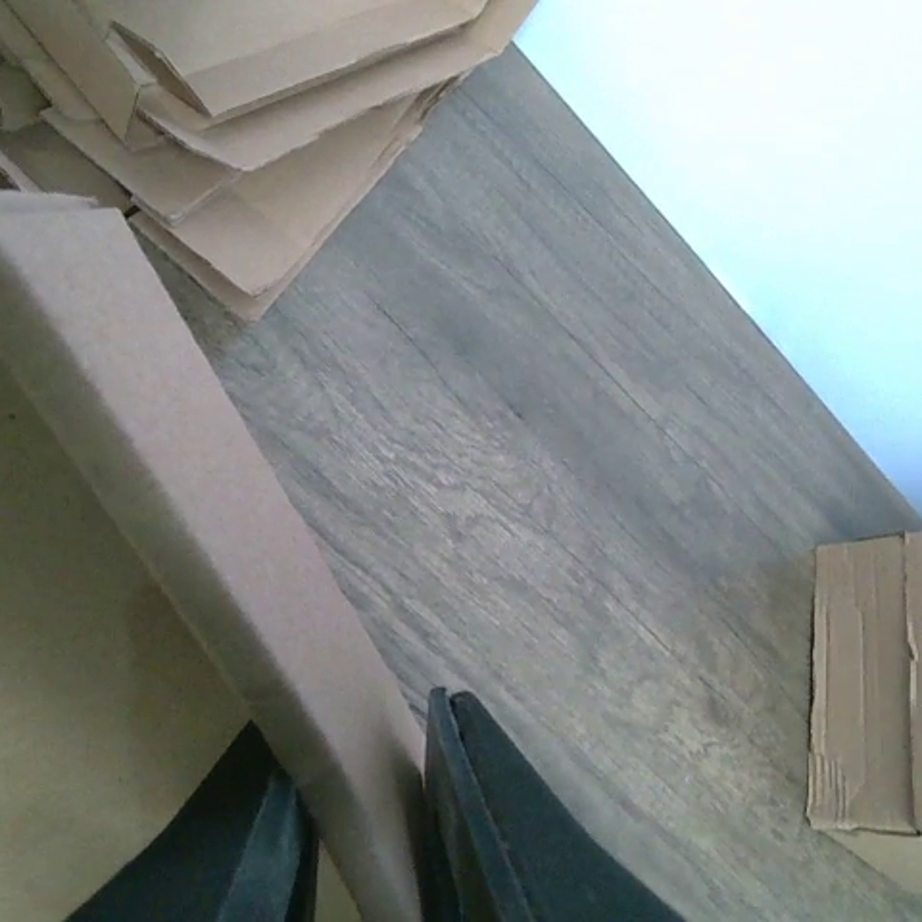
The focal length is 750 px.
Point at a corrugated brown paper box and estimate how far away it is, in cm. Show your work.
Position in the image: (892, 740)
Edges: (891, 536), (891, 876)
Size in the image = 876 − 536 = 340 px
True size ≈ 19.3 cm
Distance from the camera = focal length × true size ÷ size in the image = 750 × 19.3 ÷ 340 = 42.6 cm
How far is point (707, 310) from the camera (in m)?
0.516
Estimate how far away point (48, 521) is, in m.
0.099
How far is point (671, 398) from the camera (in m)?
0.456
